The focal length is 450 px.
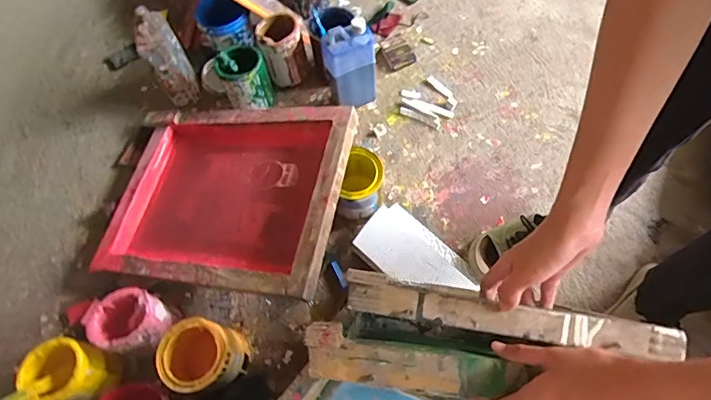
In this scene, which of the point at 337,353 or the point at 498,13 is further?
the point at 498,13

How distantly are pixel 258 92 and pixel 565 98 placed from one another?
0.696 meters

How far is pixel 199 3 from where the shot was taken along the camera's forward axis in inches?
41.84

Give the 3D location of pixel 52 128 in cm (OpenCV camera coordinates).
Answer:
(-72.4, -17.2, 106.5)

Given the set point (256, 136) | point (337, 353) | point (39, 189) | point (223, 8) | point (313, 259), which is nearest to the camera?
point (337, 353)

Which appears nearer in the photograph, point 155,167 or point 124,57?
point 155,167

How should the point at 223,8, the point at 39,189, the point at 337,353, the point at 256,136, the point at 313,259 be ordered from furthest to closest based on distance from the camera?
the point at 223,8 → the point at 39,189 → the point at 256,136 → the point at 313,259 → the point at 337,353

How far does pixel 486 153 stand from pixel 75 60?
3.401 ft

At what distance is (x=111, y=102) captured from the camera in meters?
1.118

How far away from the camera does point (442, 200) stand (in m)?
0.931

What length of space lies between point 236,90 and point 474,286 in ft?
2.046

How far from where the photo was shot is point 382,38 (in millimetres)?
1128

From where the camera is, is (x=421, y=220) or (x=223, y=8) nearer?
(x=421, y=220)

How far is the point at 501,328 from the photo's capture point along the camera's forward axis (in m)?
0.415

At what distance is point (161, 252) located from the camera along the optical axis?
0.848m

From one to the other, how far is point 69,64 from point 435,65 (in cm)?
91.4

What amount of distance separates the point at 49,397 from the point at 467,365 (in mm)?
662

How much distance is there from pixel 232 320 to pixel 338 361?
49.9 cm

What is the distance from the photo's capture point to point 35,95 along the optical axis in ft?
3.479

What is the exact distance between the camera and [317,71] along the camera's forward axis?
1.079m

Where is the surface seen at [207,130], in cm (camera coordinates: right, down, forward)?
(-31.6, -14.9, 95.5)

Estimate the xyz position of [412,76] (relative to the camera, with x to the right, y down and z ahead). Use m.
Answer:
(0.136, -0.297, 1.071)

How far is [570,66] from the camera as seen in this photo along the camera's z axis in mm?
1060
